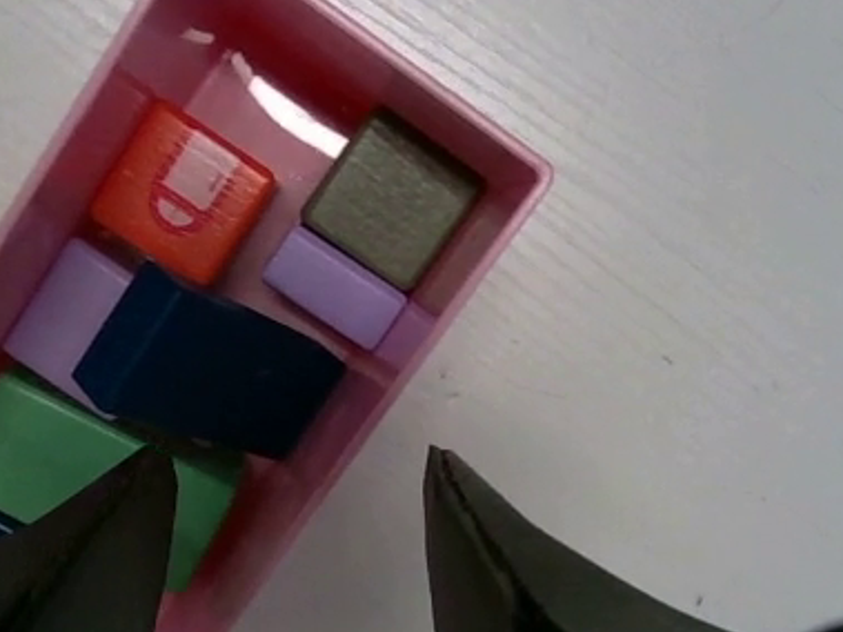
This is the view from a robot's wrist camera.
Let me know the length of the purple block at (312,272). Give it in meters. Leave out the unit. 0.028
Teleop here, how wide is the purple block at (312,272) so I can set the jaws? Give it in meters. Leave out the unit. 0.014
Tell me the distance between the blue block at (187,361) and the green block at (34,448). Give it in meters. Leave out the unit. 0.045
